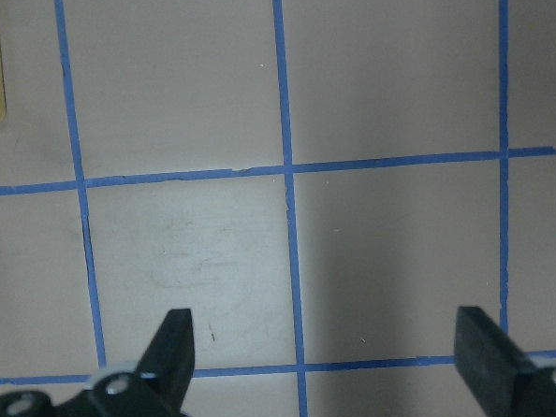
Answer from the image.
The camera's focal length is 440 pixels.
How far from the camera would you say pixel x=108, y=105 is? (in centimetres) about 49.8 cm
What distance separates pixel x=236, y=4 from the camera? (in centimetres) about 47.6 cm
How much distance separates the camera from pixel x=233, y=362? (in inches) about 20.7 in
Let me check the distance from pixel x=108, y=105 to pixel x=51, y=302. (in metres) about 0.245 m
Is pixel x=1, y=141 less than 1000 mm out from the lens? yes
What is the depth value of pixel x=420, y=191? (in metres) about 0.487 m
